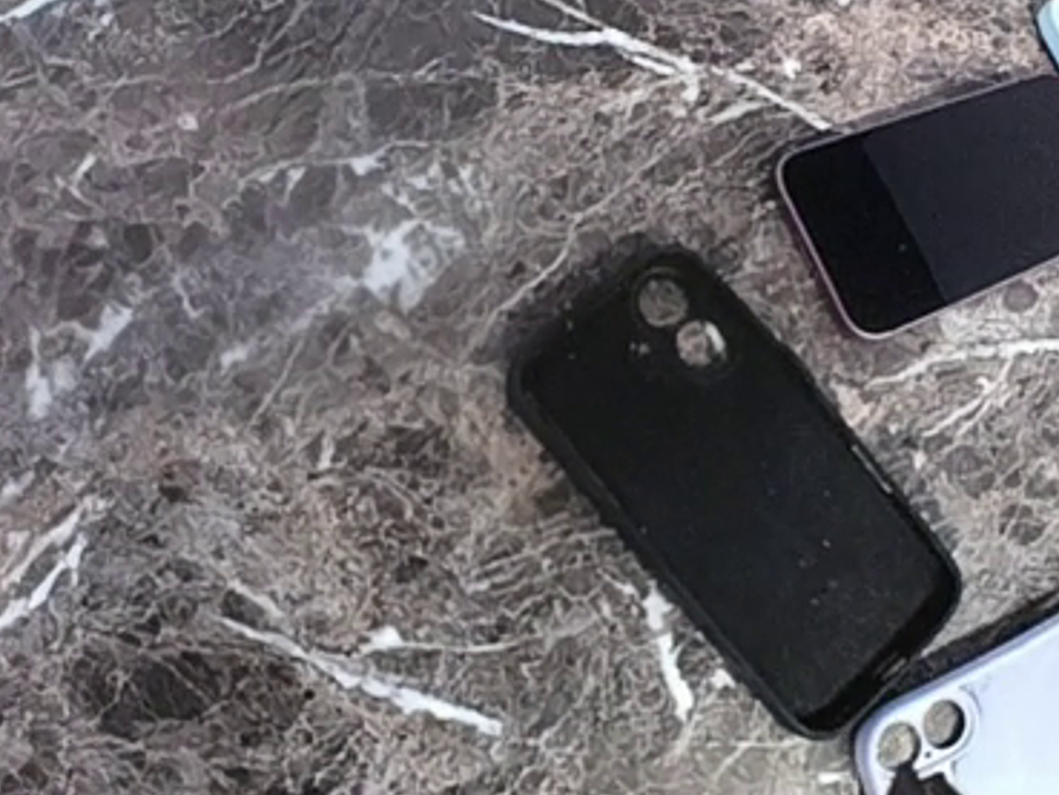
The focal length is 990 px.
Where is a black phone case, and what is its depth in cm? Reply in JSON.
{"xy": [721, 469], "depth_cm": 29.3}
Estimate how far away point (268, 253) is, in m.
0.29
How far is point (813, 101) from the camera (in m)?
0.34
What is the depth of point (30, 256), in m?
0.28
